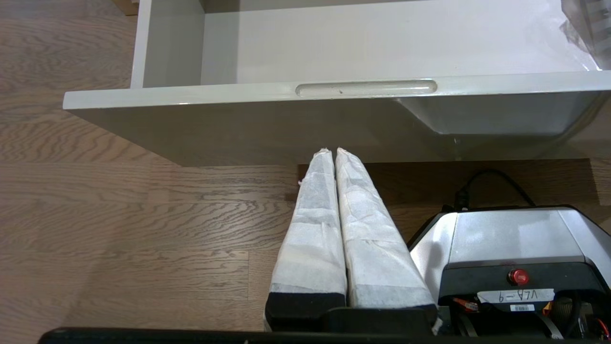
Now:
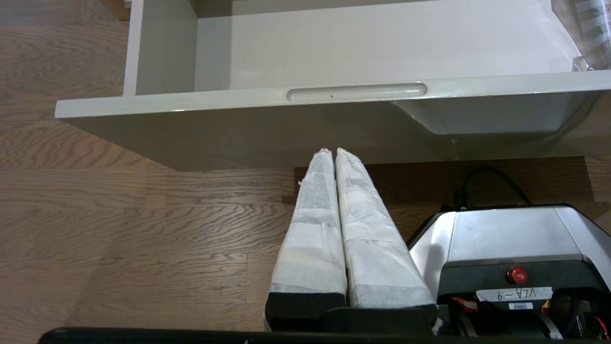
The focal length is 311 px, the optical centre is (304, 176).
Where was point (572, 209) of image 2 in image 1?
[575, 211]
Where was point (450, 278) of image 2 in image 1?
[451, 280]
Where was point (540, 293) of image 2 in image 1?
[542, 294]
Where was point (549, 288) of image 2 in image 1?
[550, 290]
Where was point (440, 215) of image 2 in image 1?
[441, 215]
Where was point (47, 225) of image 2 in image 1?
[51, 218]
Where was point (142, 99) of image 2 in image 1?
[149, 91]
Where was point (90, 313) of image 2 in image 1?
[92, 306]
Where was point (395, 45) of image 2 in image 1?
[402, 44]
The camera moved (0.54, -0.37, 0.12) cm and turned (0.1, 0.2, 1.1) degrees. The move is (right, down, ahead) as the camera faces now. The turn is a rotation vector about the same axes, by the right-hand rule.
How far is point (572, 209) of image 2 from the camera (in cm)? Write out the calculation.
Same point in image 1: (575, 211)
Lens distortion: small
With the camera's turn undone = (575, 211) rotated by (-0.1, -0.2, -1.1) degrees = (574, 206)
Shift in y = 206 - 209 = -3 px, too small to triangulate
Depth by eye: about 56.4 cm
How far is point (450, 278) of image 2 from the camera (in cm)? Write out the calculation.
Same point in image 1: (451, 280)
Lens distortion: small
With the camera's turn undone = (451, 280) rotated by (-0.1, -0.2, -1.1) degrees = (452, 278)
Shift in x = 452 - 450 = 2 px, too small to triangulate
Depth by eye: about 56.7 cm
